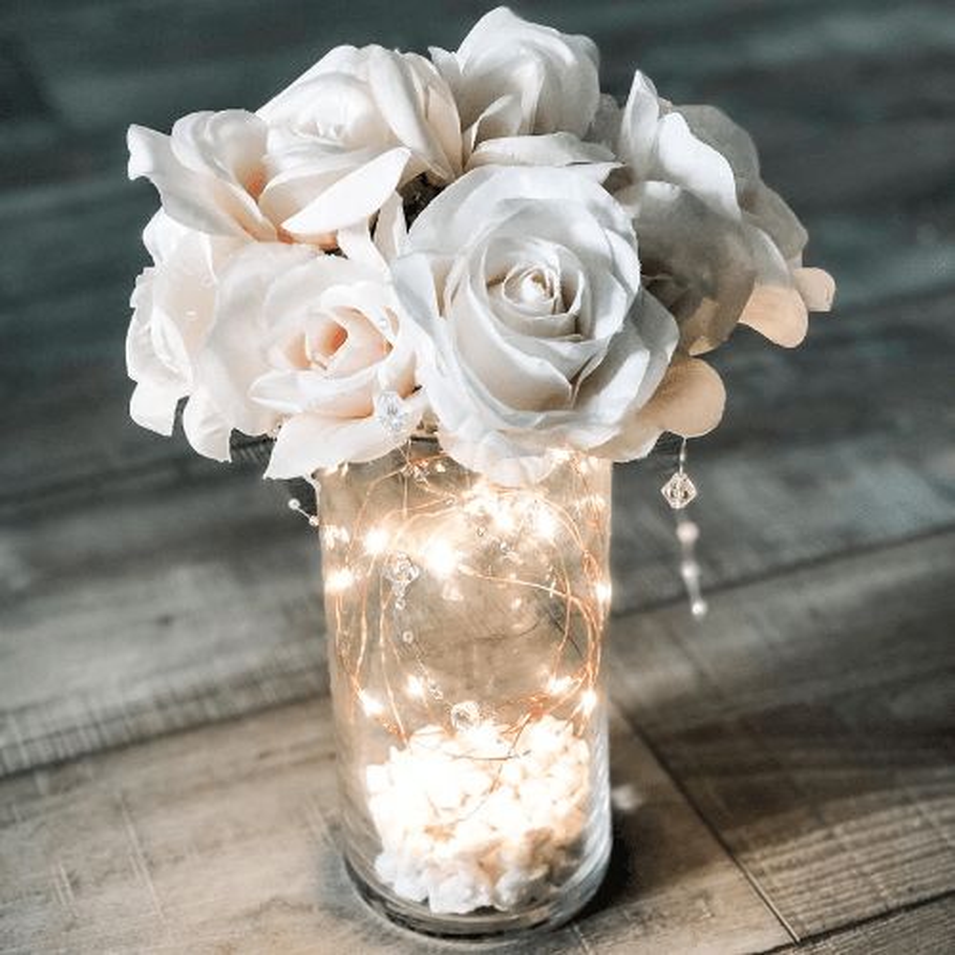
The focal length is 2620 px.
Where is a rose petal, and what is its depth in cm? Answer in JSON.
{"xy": [350, 197], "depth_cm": 87.5}
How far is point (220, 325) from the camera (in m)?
0.886
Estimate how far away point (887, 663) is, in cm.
121.1
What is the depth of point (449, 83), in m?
0.929
